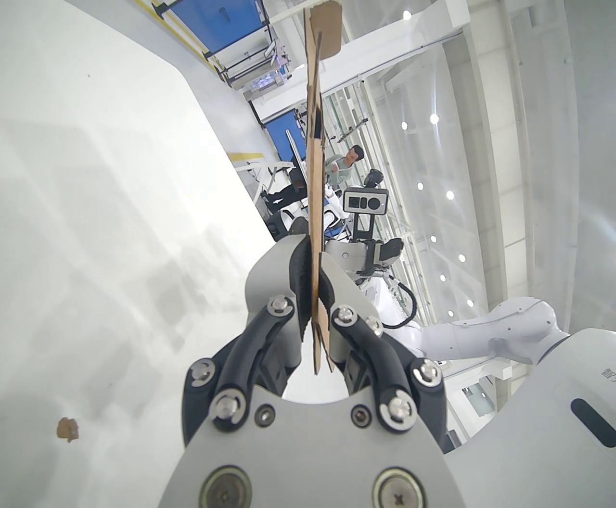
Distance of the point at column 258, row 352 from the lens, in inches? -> 3.0 in
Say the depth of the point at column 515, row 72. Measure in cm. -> 261.3 cm
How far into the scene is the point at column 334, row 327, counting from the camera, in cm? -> 8.6 cm
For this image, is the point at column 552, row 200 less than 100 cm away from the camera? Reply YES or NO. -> NO
